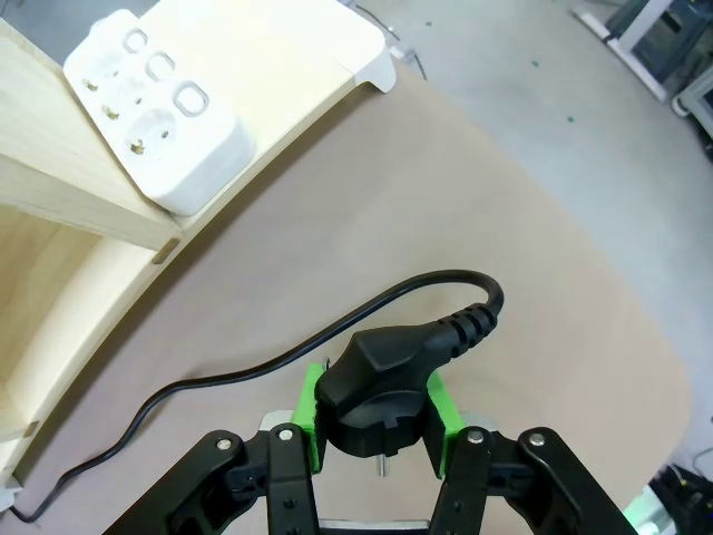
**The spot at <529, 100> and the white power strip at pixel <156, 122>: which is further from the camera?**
Between the spot at <529, 100> and the white power strip at pixel <156, 122>, the greater distance from the camera belongs to the spot at <529, 100>.

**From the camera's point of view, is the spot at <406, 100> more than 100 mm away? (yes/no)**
Yes.

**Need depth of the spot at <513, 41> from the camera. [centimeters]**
The spot at <513, 41> sits 123.9 cm from the camera.

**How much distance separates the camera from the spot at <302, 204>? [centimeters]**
The camera is separated from the spot at <302, 204> by 29.1 cm.

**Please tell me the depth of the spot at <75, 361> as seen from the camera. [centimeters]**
The depth of the spot at <75, 361> is 22.4 cm.

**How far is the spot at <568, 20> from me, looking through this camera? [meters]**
The distance from the camera to the spot at <568, 20> is 1.241 m.

